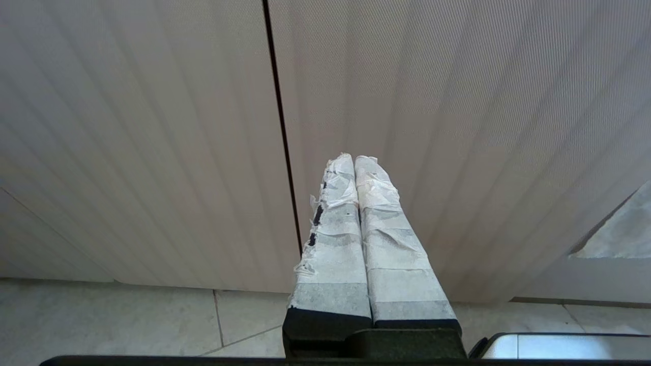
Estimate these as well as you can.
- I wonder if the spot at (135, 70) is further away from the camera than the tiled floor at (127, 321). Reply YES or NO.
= NO
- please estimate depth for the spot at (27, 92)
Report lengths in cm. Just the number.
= 32.4
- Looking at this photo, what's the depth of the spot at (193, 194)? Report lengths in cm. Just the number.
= 43.8
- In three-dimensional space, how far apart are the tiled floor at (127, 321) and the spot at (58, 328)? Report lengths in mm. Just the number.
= 143
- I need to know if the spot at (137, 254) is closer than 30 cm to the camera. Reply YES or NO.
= NO
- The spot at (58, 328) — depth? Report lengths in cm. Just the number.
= 69.5
